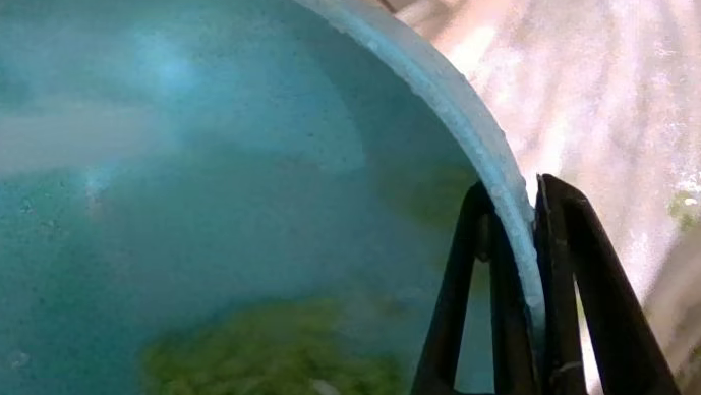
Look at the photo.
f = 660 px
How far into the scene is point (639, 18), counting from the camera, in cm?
31.2

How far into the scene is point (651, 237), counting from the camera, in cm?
32.7

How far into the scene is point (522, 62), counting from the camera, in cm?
33.1

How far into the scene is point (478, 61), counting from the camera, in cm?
33.5

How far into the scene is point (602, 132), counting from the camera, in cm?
32.6

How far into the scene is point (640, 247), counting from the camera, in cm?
32.9

